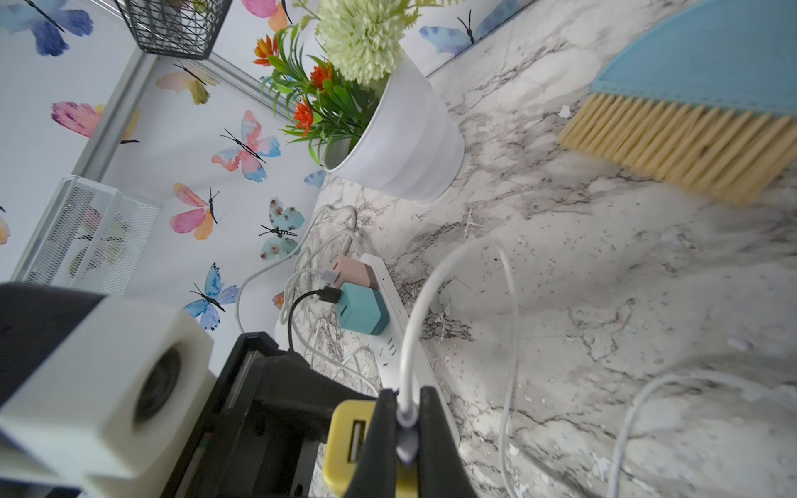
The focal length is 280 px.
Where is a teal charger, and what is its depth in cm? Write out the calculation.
Position in the image: (361, 308)
Edges: (336, 303), (389, 316)
Apparent size = √((389 - 336)² + (316 - 303)²) = 55 px
Real size ≈ 5.2 cm
Depth = focal length × real size / apparent size = 280 × 5.2 / 55 = 26.5 cm
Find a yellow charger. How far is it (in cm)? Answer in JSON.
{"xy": [353, 413], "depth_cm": 9.3}
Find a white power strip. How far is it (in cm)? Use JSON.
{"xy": [386, 343], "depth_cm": 27.1}
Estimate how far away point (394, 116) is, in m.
0.234
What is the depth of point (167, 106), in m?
0.579
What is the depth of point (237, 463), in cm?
9.9
